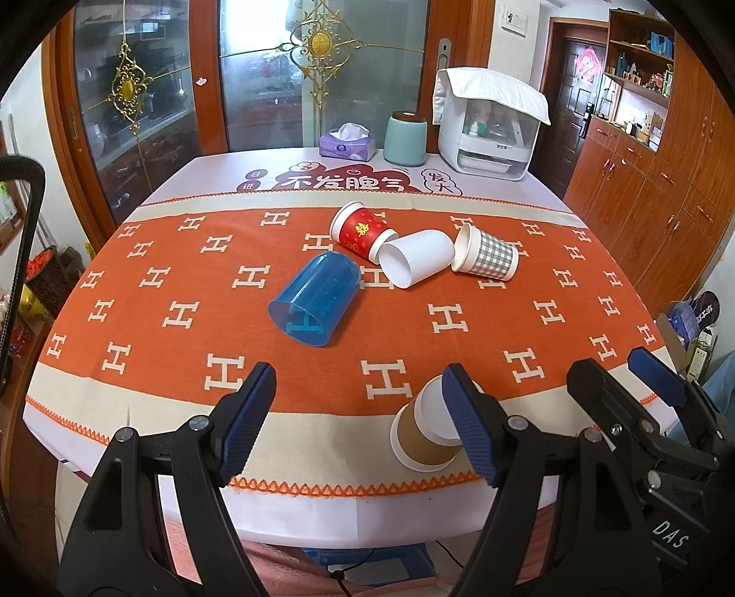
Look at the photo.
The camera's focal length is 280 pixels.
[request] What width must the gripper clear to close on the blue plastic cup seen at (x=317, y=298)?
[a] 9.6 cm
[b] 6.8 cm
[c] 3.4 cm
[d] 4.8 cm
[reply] b
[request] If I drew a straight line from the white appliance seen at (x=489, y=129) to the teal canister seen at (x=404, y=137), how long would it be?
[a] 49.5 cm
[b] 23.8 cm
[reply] b
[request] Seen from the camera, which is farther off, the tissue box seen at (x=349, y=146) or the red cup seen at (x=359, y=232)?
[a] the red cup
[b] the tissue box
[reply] b
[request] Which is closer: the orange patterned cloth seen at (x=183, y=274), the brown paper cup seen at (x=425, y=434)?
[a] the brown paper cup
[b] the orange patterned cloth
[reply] a
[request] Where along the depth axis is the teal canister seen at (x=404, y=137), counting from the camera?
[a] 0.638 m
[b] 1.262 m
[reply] a
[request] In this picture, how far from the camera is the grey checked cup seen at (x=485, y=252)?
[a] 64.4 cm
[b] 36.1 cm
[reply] b
